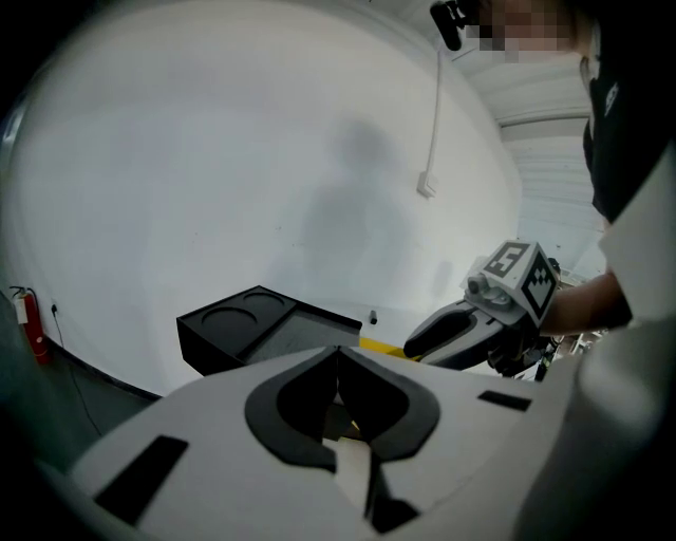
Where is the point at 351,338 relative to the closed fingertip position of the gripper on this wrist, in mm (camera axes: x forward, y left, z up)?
(178, -21, -78)

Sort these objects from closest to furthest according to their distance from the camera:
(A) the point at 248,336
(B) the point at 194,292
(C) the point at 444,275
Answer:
(A) the point at 248,336 < (B) the point at 194,292 < (C) the point at 444,275

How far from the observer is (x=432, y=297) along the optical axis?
838 millimetres

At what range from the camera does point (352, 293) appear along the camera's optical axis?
625 millimetres

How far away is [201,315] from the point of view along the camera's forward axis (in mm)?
190

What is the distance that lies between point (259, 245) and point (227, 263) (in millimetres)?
115

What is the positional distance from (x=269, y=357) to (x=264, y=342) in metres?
0.030

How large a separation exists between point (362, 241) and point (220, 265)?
1.607ft

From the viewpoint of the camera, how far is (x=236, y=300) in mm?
263

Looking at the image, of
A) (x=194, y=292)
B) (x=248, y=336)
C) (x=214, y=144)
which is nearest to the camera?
(x=248, y=336)

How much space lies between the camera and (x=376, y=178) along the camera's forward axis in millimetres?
535

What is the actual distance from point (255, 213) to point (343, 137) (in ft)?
1.284

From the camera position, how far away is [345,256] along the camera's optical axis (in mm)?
575

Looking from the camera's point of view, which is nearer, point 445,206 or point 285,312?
point 285,312

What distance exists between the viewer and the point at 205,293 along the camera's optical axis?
0.427 meters

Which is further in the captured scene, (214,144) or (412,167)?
(412,167)

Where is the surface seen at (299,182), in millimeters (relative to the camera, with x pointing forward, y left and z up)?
(452, 112, 270)

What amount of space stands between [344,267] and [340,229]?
0.457 ft

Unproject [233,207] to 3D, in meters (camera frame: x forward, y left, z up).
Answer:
(0.405, 0.298, 0.181)

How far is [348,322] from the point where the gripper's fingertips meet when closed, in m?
0.228

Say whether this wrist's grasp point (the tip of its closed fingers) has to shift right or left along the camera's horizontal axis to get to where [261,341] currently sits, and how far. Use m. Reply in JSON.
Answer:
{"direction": "left", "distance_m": 0.115}

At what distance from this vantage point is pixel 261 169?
1.321ft

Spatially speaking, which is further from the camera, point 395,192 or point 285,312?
point 395,192

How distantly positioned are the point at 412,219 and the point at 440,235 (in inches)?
9.35

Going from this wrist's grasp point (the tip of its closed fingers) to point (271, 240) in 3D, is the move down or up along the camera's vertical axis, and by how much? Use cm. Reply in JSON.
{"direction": "up", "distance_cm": 14.3}

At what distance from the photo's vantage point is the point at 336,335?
28.5 centimetres

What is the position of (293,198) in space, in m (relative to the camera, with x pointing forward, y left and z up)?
(0.459, 0.131, 0.220)
